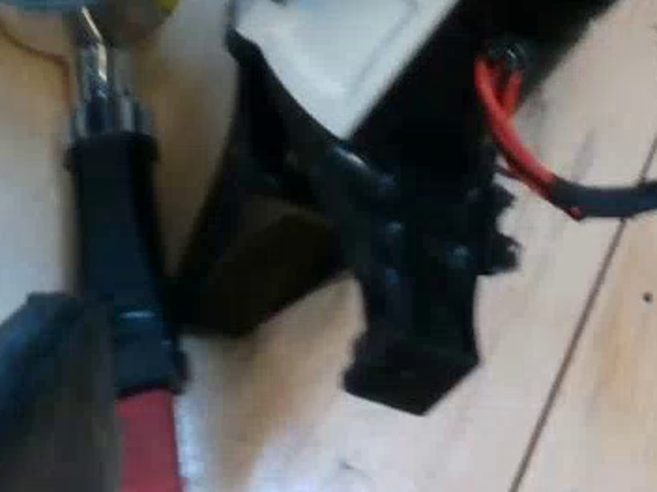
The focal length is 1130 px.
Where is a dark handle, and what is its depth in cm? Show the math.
Location: (122, 275)
Edge pixels: (106, 133), (140, 391)
Apparent size = sqrt((140 - 106)**2 + (391 - 133)**2) = 260 px
Physical size ~ 7.1 cm
Distance from the camera = focal length * physical size / apparent size = 1130 * 7.1 / 260 = 30.9 cm
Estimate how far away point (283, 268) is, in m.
0.285
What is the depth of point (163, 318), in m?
0.291
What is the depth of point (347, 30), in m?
0.229
